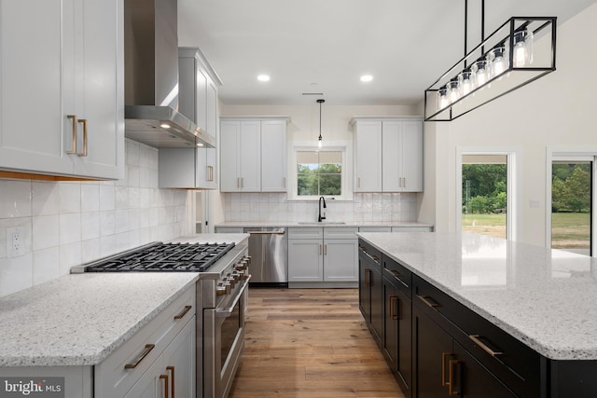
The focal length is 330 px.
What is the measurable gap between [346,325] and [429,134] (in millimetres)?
2849

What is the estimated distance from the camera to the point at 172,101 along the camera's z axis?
2178 mm

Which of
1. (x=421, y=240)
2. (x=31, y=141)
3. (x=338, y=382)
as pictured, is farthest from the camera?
(x=421, y=240)

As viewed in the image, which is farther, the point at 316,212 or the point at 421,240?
the point at 316,212

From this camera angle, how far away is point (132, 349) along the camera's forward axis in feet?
3.33

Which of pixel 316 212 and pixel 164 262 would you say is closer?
pixel 164 262

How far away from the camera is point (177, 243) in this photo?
104 inches

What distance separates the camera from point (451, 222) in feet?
15.3

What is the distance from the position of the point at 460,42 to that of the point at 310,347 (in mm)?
3052

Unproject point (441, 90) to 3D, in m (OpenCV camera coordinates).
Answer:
(1.10, -0.83, 2.55)

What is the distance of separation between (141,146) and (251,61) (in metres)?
1.60

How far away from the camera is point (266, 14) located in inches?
102

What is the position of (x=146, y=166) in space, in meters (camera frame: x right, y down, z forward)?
(-1.17, -0.25, 2.57)

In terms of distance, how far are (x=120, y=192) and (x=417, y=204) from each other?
13.7 ft

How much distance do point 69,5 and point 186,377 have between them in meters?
1.56

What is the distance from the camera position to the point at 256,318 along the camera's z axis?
138 inches

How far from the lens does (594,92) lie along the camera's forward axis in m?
4.77

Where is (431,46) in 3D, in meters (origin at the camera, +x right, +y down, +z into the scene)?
(1.26, -1.45, 3.15)

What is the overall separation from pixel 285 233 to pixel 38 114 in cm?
371

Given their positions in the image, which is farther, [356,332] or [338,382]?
[356,332]

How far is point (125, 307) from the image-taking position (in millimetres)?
1136

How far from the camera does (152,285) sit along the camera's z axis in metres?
1.42

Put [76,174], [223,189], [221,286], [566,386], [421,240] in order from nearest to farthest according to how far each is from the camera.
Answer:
[566,386], [76,174], [221,286], [421,240], [223,189]
